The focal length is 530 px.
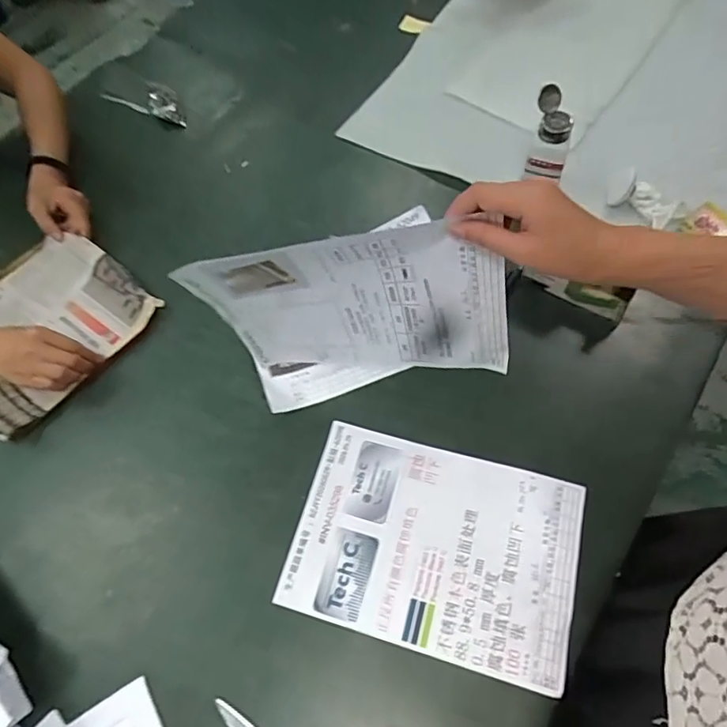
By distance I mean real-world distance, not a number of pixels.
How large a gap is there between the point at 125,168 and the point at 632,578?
34.51 inches

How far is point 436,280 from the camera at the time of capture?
0.484 meters

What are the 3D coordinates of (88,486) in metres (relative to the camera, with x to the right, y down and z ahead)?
(-0.315, 0.141, 0.601)

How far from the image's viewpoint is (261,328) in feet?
1.880

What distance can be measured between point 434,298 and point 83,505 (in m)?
0.450

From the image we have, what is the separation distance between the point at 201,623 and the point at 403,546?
0.222 meters

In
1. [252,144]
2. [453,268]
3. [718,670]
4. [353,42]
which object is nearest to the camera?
[718,670]

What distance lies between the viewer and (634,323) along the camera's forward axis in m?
0.648

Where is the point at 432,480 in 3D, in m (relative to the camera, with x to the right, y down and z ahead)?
(0.079, 0.132, 0.597)

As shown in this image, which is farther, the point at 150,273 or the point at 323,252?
the point at 150,273

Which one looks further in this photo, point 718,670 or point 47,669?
point 47,669

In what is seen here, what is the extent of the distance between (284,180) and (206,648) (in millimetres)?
661

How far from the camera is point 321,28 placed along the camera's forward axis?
0.935 m

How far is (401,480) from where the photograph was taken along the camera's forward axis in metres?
0.598

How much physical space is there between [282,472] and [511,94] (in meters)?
0.810

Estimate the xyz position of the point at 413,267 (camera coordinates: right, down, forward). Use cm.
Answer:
(4.6, -8.7, 47.8)

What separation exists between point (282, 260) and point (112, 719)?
1.546 feet

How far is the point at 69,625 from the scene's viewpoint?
0.538m

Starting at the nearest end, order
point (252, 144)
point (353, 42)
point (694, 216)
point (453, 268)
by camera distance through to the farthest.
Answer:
point (453, 268), point (694, 216), point (252, 144), point (353, 42)

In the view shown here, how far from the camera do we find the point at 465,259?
1.491ft

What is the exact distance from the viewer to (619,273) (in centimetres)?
39.8

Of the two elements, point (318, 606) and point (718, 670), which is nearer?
point (718, 670)

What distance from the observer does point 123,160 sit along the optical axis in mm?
817
